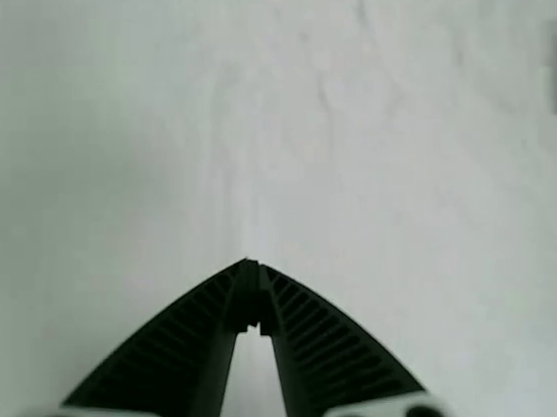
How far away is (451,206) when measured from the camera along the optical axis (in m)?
0.21

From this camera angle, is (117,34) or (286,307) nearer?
(286,307)

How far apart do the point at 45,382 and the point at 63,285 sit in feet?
0.19

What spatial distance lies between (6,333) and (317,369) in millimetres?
240

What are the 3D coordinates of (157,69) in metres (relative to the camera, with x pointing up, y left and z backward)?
(0.070, 0.061, -0.230)

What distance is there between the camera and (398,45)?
0.21 metres

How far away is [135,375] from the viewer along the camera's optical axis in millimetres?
88

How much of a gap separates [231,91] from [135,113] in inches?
2.05

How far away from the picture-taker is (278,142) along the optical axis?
0.729 feet

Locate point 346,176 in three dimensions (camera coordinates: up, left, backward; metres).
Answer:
(0.016, -0.033, -0.218)

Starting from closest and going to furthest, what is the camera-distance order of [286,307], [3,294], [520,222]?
[286,307] → [520,222] → [3,294]

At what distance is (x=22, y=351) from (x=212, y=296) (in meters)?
0.20

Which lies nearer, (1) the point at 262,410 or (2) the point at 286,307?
(2) the point at 286,307

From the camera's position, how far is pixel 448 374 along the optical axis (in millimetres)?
219

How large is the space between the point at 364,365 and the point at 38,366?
0.23 m

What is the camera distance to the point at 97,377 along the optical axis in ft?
0.28

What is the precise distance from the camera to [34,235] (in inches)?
9.86

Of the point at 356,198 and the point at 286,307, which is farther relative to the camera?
the point at 356,198

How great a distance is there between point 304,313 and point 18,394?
9.23 inches

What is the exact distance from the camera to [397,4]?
206 mm

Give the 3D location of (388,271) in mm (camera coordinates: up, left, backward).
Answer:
(-31, -54, -219)

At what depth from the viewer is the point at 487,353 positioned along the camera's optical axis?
215 mm

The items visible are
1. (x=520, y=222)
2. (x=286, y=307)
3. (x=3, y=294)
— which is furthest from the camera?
(x=3, y=294)
